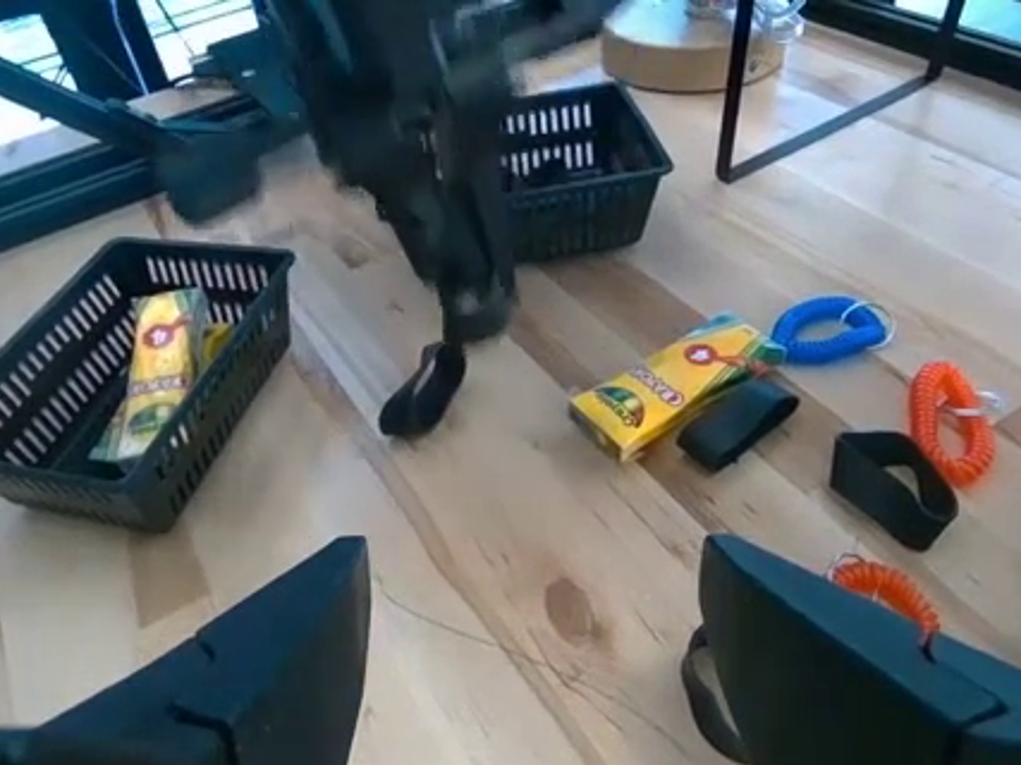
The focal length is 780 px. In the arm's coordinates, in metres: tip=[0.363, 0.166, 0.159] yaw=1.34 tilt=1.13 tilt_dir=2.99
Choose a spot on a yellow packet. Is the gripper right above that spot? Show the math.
Yellow packet: at (161, 359)
Where the gripper would land: below the image
Gap right in the image ≈ -0.182 m
Gap up in the image ≈ 0.211 m
Image right, in the arm's axes = (cos(yaw), sin(yaw)) = (cos(1.34), sin(1.34)) = (0.229, 0.973)
Image up, in the arm's axes = (-sin(yaw), cos(yaw)) = (-0.973, 0.229)
Move = gap right * image right + gap up * image up = -0.182 * (0.229, 0.973) + 0.211 * (-0.973, 0.229) = (-0.247, -0.129) m
Goal = tip + move = (0.363, 0.166) + (-0.247, -0.129) = (0.116, 0.037) m
Distance to move = sqrt((-0.247)^2 + (-0.129)^2) = 0.279 m
Lined up (within 0.02 m)? 0.279 >= 0.02, so no
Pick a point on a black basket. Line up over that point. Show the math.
Black basket: at (34, 412)
Where the gripper would land: below the image
Gap right in the image ≈ -0.248 m
Gap up in the image ≈ 0.198 m
Image right, in the arm's axes = (cos(yaw), sin(yaw)) = (cos(1.34), sin(1.34)) = (0.229, 0.973)
Image up, in the arm's axes = (-sin(yaw), cos(yaw)) = (-0.973, 0.229)
Move = gap right * image right + gap up * image up = -0.248 * (0.229, 0.973) + 0.198 * (-0.973, 0.229) = (-0.249, -0.196) m
Goal = tip + move = (0.363, 0.166) + (-0.249, -0.196) = (0.114, -0.030) m
Distance to move = sqrt((-0.249)^2 + (-0.196)^2) = 0.317 m
Lined up to begin with (within 0.02 m)? 0.317 >= 0.02, so no
